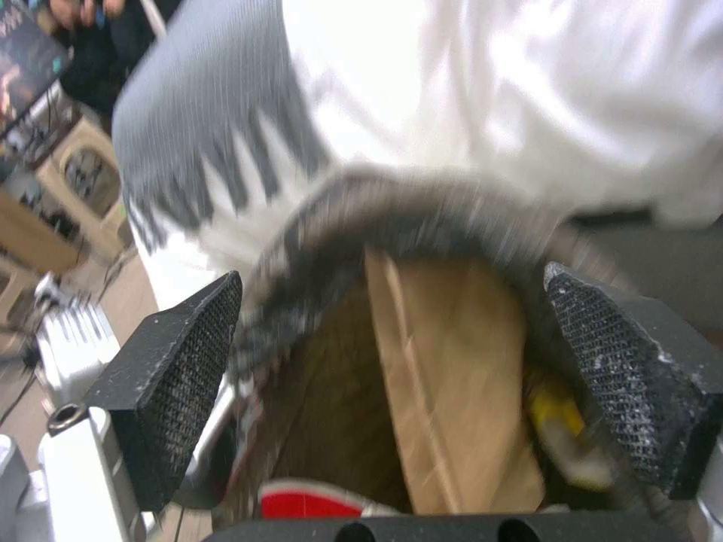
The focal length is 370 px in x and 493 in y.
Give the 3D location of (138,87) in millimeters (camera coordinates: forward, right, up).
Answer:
(526, -325, 198)

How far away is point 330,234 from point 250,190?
0.285 m

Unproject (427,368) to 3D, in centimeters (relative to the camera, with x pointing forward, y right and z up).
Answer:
(27.6, 4.8, -5.6)

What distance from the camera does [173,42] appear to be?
50.6 cm

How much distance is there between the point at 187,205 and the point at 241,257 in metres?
0.095

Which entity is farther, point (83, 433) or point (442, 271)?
point (442, 271)

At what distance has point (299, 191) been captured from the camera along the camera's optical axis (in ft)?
1.578

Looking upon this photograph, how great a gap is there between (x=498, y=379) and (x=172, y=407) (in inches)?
10.56

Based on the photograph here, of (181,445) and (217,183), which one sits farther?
(217,183)

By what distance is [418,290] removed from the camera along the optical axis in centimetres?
28.1

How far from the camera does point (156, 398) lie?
0.251 feet

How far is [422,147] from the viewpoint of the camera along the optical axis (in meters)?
0.382

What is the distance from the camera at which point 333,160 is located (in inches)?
17.01

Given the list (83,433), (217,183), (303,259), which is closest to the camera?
(83,433)

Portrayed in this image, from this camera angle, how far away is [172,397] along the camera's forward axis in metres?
0.083

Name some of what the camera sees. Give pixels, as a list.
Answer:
- yellow packet (553, 409)

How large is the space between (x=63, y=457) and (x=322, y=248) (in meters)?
0.211

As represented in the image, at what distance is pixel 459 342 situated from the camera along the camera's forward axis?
0.961ft
